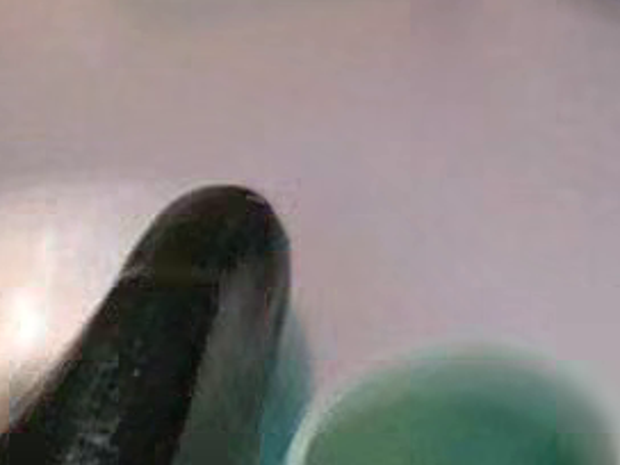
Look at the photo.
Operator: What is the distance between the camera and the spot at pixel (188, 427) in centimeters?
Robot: About 6 cm.
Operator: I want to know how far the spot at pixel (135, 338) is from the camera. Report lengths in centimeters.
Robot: About 7 cm.
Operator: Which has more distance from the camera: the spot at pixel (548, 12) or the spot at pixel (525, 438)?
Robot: The spot at pixel (548, 12).
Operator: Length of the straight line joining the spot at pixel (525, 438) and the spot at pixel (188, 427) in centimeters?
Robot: About 21 cm.
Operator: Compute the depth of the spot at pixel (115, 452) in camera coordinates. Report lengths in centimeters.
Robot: About 6 cm.
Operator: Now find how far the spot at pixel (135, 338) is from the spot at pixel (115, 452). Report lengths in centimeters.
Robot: About 1 cm.
